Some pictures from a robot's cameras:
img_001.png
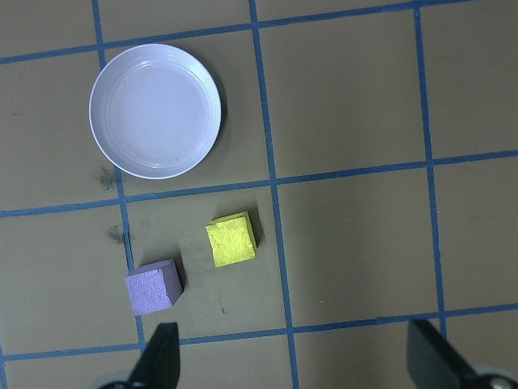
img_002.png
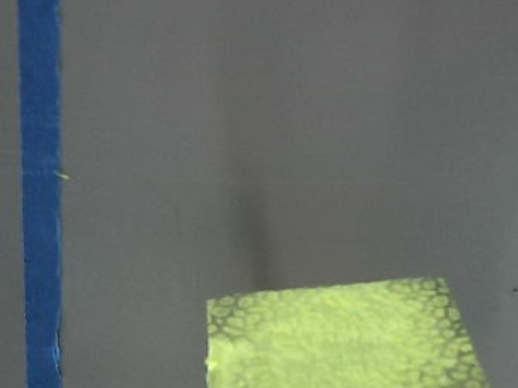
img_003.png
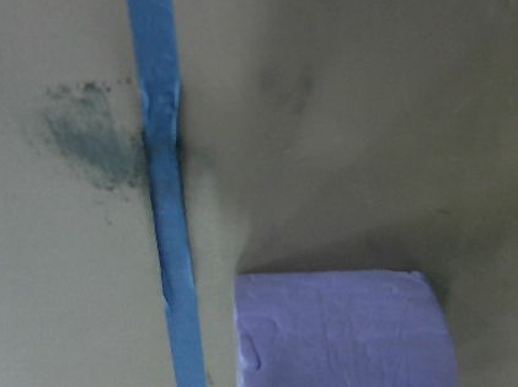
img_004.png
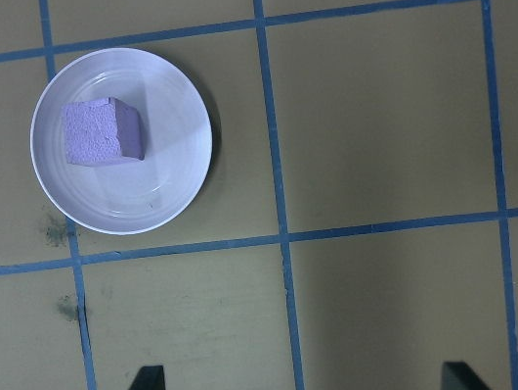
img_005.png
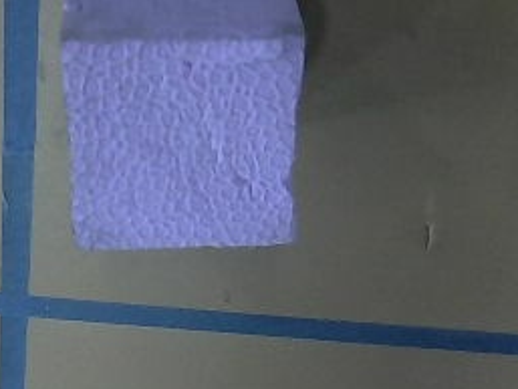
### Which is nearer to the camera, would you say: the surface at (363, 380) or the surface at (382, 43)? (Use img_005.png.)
The surface at (382, 43) sits closer.

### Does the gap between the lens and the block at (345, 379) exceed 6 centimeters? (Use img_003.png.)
yes

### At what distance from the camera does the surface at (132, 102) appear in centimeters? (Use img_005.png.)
It's 21.7 centimeters away.

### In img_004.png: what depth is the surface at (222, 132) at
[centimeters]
50.8 centimeters or so.

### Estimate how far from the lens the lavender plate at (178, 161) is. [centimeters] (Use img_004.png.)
50.7 centimeters from the camera.

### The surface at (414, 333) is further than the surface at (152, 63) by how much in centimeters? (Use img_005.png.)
About 13.5 centimeters.

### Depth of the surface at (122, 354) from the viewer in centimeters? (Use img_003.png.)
Its depth is about 19.0 centimeters.

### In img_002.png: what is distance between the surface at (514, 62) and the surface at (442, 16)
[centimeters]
Around 2.8 centimeters, point to point.

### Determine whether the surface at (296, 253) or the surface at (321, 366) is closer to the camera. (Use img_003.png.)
The surface at (321, 366), I think.

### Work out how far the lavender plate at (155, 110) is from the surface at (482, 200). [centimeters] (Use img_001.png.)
Around 52.1 centimeters, point to point.

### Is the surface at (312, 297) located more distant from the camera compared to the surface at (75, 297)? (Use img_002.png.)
no

